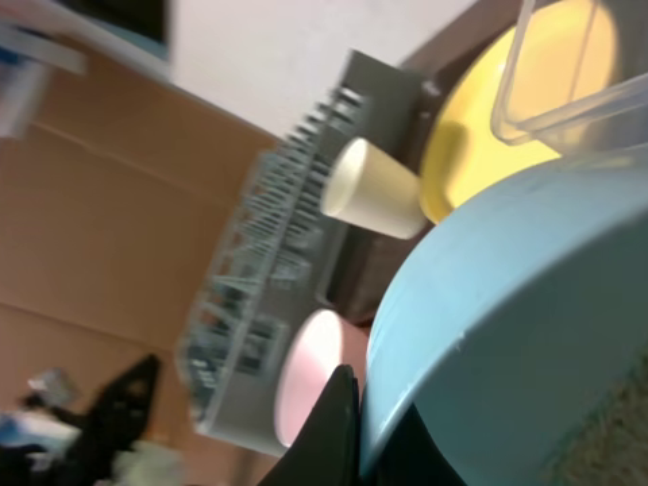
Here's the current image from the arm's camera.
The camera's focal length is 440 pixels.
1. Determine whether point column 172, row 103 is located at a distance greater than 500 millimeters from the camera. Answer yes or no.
yes
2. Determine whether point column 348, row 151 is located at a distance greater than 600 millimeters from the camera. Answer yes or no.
no
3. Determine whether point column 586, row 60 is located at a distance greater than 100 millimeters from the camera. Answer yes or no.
yes
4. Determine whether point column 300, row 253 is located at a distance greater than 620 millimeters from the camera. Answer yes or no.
no
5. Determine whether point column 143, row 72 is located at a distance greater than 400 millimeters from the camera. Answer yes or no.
yes
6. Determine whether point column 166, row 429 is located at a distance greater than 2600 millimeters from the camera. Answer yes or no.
no
